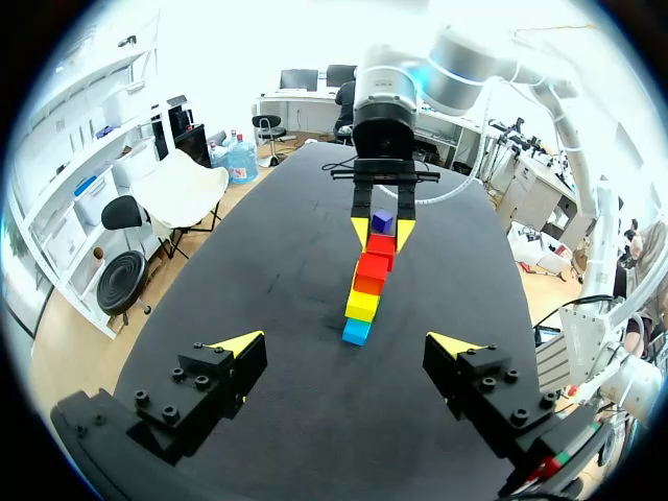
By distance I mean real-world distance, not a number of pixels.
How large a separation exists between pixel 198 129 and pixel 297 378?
6.064 feet

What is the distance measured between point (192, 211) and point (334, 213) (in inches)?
39.13

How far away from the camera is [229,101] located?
1.709 m

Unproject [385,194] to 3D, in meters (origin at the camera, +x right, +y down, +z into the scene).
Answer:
(0.106, -0.155, 0.543)

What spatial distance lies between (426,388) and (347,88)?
83.24 inches

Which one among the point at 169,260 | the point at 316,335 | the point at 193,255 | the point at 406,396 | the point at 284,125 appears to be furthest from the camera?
the point at 284,125

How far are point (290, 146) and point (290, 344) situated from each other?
9.585 ft

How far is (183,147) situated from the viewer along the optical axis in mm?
1152

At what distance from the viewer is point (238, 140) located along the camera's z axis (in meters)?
1.723

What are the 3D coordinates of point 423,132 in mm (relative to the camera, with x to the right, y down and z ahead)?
(992, -1546, 2322)

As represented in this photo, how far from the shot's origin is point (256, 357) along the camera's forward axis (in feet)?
0.296

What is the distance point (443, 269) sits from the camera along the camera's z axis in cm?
38.7

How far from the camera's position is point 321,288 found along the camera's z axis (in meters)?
0.338

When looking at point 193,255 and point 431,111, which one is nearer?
point 193,255

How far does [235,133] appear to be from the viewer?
1.741m

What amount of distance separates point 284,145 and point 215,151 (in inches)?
50.09

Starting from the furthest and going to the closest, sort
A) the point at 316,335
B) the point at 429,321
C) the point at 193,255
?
the point at 193,255, the point at 429,321, the point at 316,335

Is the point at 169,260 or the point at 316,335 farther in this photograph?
the point at 169,260

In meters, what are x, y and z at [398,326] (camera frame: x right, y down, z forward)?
(0.079, 0.104, 0.305)

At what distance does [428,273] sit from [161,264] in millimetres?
1682

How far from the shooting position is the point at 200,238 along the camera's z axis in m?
1.376

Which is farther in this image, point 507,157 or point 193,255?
point 507,157

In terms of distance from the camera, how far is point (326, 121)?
112.68 inches
